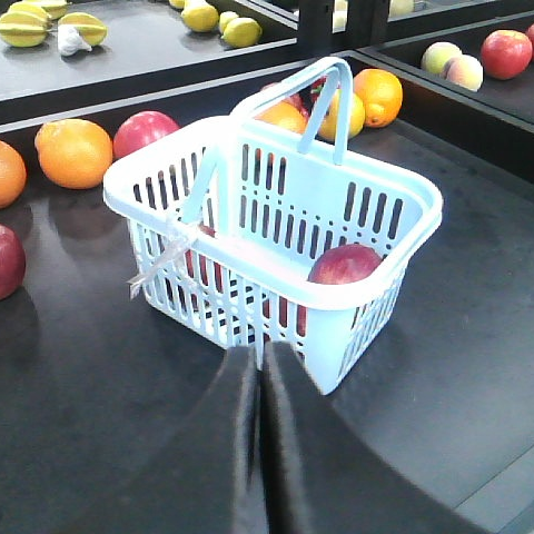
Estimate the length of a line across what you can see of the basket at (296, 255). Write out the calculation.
Physical size ≈ 28.8 cm
Opposite edges: (199, 121), (364, 350)
Size in pixels = √((364 - 199)² + (350 - 121)²) = 282 px
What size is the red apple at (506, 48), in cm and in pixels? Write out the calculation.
Physical size ≈ 9.4 cm
Opposite edges: (506, 30), (506, 79)
Size in pixels = 79 - 30 = 49 px
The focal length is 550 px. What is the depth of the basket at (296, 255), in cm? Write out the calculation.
Distance from the camera = focal length × physical size / size in pixels = 550 × 28.8 / 282 = 56.2 cm
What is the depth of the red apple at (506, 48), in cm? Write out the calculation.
Distance from the camera = focal length × physical size / size in pixels = 550 × 9.4 / 49 = 105.5 cm
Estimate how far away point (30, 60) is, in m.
1.14
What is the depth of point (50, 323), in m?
0.56
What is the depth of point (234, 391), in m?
0.09
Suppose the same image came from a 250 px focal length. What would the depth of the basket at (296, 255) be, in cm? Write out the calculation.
Distance from the camera = focal length × physical size / size in pixels = 250 × 28.8 / 282 = 25.5 cm
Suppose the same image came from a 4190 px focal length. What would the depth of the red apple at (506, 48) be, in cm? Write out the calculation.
Distance from the camera = focal length × physical size / size in pixels = 4190 × 9.4 / 49 = 803.8 cm
